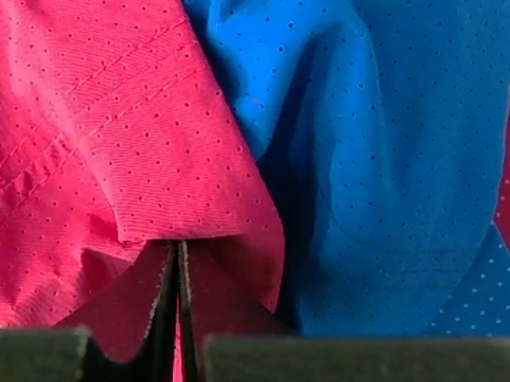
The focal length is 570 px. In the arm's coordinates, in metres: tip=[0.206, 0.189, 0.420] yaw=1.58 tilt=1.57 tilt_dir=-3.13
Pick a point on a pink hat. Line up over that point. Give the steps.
Pink hat: pixel (64, 141)
Going straight down, the gripper lands at: (180, 223)
Offset right in the image: about 0.009 m (measured in the arm's xy plane; from this camera angle, the point appears left of the landing spot)
Offset up in the image: about 0.006 m
Image right, in the arm's axes = (cos(yaw), sin(yaw)) = (cos(1.58), sin(1.58)) = (-0.009, 1.000)
Image up, in the arm's axes = (-sin(yaw), cos(yaw)) = (-1.000, -0.009)
Move = offset right * image right + offset up * image up = 0.009 * (-0.009, 1.000) + 0.006 * (-1.000, -0.009) = (-0.006, 0.009) m
New position = tip + move = (0.206, 0.189) + (-0.006, 0.009) = (0.200, 0.198) m
Distance to move = sqrt((-0.006)^2 + 0.009^2) = 0.011 m
Lined up before moving (within 0.02 m)? 0.011 < 0.02, so yes
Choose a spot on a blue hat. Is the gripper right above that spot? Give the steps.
Blue hat: pixel (381, 69)
Going straight down, the gripper lands at: (180, 223)
Offset right in the image: about 0.061 m
Offset up in the image: about 0.007 m
Image right, in the arm's axes = (cos(yaw), sin(yaw)) = (cos(1.58), sin(1.58)) = (-0.009, 1.000)
Image up, in the arm's axes = (-sin(yaw), cos(yaw)) = (-1.000, -0.009)
Move = offset right * image right + offset up * image up = 0.061 * (-0.009, 1.000) + 0.007 * (-1.000, -0.009) = (-0.008, 0.061) m
New position = tip + move = (0.206, 0.189) + (-0.008, 0.061) = (0.198, 0.250) m
Distance to move = sqrt((-0.008)^2 + 0.061^2) = 0.062 m
Lined up (within 0.02 m)? 0.062 >= 0.02, so no
